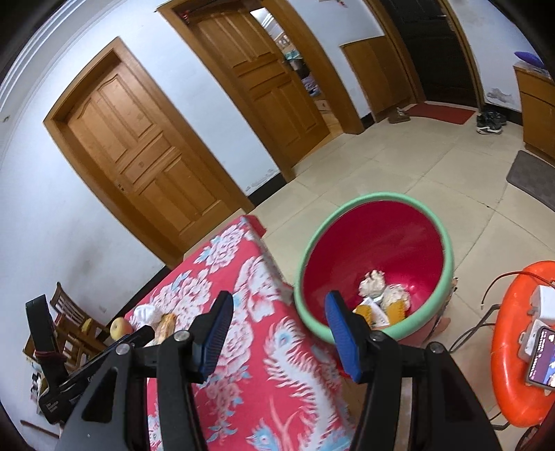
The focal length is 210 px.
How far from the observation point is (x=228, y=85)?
1.25m

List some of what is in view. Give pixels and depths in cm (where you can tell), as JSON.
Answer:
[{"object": "orange stool", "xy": [513, 347]}, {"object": "phone", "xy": [540, 357]}, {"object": "bin", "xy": [312, 242], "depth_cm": 37.0}]

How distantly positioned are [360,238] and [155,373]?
39.5 cm

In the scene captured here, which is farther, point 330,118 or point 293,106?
point 330,118

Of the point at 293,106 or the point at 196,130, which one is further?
the point at 293,106

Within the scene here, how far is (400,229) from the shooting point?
0.34 m

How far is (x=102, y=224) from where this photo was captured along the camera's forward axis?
1386 mm

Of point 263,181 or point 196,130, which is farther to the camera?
point 263,181

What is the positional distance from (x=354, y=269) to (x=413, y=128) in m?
1.71

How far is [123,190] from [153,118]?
69.6 centimetres

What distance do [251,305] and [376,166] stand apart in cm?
138.6

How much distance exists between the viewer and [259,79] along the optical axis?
5.036 feet

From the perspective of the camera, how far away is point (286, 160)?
172.5 cm

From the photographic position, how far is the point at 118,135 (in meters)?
1.27

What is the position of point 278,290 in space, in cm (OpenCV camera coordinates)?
(0.0, 7.1, 30.6)

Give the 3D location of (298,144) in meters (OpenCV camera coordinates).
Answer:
(0.203, -0.969, 1.980)

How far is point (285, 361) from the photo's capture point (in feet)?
0.70

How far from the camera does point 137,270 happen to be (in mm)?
1716
